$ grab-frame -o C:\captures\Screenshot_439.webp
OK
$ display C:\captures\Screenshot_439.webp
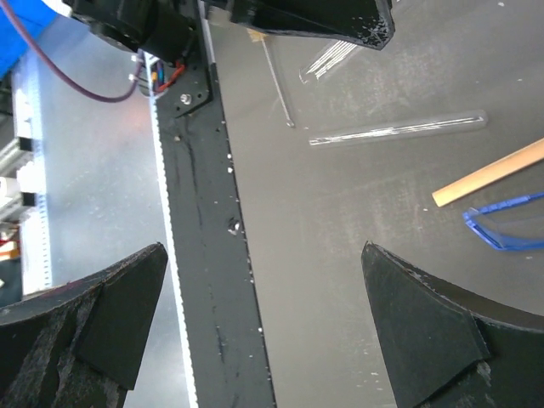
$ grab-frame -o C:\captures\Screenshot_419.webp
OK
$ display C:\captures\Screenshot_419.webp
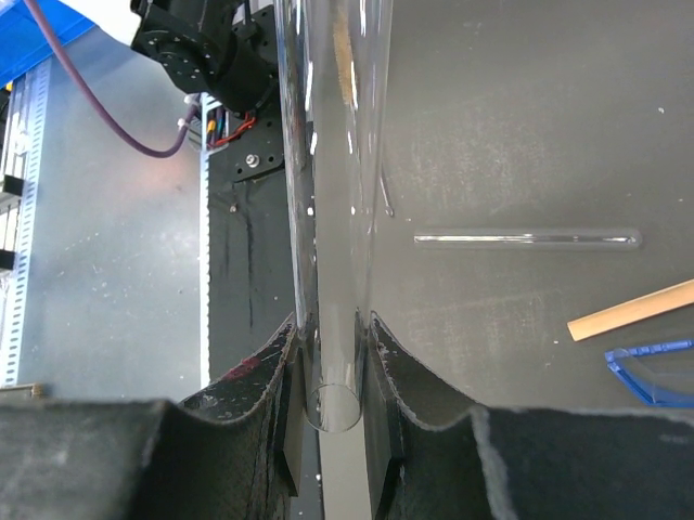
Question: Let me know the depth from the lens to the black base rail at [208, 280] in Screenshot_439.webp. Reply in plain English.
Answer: I'd estimate 40.7 centimetres.

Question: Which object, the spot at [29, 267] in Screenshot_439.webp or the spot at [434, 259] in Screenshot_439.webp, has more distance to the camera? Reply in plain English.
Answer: The spot at [29, 267] in Screenshot_439.webp sits farther back.

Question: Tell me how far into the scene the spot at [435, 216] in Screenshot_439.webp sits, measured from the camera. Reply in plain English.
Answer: 27.6 centimetres from the camera.

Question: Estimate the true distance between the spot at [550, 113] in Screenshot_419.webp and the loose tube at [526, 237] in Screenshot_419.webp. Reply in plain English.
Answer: roughly 9.6 centimetres

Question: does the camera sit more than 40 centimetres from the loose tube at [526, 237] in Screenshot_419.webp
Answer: nope

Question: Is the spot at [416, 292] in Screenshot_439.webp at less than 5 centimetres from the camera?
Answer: nope

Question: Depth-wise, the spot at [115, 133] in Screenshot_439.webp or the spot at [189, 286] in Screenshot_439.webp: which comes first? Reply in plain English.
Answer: The spot at [189, 286] in Screenshot_439.webp is closer.

